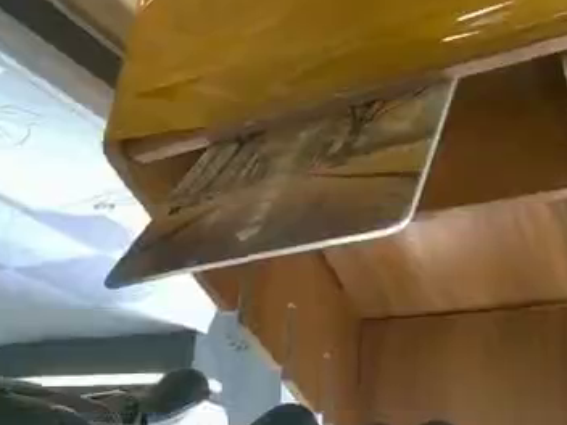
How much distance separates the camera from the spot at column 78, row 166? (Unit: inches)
around 9.9 inches
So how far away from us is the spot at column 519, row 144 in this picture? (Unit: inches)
around 5.6 inches
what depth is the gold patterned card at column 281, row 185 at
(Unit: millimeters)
around 121 millimeters
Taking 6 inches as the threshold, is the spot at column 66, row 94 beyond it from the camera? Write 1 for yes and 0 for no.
1
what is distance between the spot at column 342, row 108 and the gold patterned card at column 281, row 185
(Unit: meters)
around 0.022 meters
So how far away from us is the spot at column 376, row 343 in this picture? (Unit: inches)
around 9.7 inches
